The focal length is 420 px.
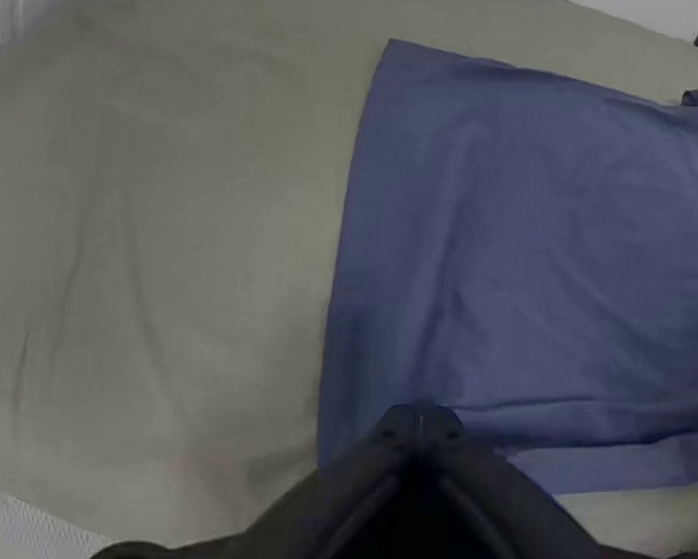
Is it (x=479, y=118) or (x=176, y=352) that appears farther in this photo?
(x=479, y=118)

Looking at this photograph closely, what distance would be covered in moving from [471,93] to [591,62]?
0.319 meters

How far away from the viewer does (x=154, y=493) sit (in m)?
0.182

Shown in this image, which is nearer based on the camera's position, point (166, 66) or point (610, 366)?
point (610, 366)

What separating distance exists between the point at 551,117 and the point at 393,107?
0.166 m

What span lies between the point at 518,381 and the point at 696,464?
132mm

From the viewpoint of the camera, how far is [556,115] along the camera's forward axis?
0.374 m

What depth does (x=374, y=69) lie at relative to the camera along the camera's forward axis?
426mm

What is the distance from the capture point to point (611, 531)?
172mm

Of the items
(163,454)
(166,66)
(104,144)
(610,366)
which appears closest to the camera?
(163,454)

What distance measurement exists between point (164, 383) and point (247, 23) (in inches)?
19.88

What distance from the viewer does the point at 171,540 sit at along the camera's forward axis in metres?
0.170

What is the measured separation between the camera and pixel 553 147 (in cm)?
34.6

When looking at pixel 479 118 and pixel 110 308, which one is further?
pixel 479 118

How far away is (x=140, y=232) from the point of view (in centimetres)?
27.5

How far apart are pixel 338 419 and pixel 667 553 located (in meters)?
0.209

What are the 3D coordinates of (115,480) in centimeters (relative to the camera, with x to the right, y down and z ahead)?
(-12.3, 10.4, 18.3)

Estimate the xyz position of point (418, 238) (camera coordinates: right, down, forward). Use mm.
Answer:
(47, -28, 279)

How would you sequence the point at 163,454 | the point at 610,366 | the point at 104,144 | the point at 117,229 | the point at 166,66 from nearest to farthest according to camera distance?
the point at 163,454, the point at 610,366, the point at 117,229, the point at 104,144, the point at 166,66

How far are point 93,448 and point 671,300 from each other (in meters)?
0.394

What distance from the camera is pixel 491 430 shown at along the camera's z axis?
206 millimetres

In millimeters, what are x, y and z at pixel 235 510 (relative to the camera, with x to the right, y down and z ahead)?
(-58, 111, 180)

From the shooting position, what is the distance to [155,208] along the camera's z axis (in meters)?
0.289
